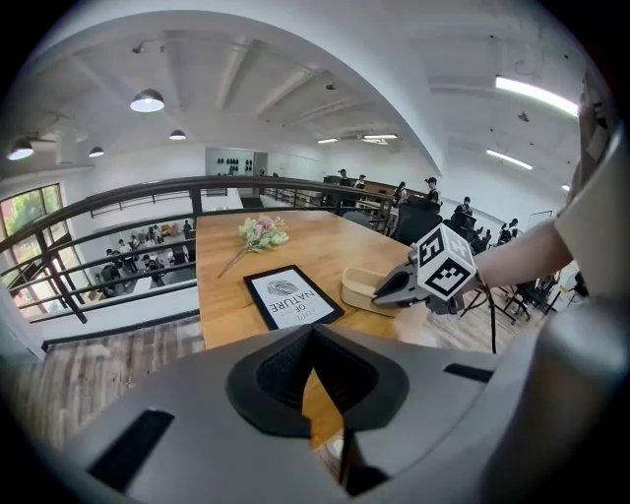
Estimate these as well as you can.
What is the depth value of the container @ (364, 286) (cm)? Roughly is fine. Around 40 centimeters.
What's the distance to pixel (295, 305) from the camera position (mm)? The camera is 301 millimeters from pixel (295, 305).
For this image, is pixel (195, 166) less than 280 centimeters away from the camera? No.
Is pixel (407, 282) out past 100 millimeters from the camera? Yes.
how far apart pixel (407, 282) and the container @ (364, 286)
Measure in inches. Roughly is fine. The distance is about 7 inches.
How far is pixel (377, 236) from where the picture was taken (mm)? Its depth is about 882 millimeters.
